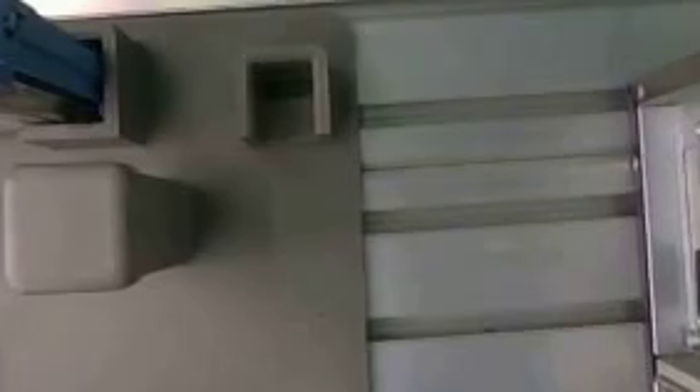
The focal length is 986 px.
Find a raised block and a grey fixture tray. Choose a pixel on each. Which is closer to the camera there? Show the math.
Raised block: at (93, 229), depth ~ 22.1 cm
Grey fixture tray: at (217, 303), depth ~ 36.0 cm
Compare the depths: 22.1 < 36.0
Closer to the camera: raised block
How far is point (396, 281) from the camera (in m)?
0.367
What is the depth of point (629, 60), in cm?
37.0
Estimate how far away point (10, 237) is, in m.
0.221
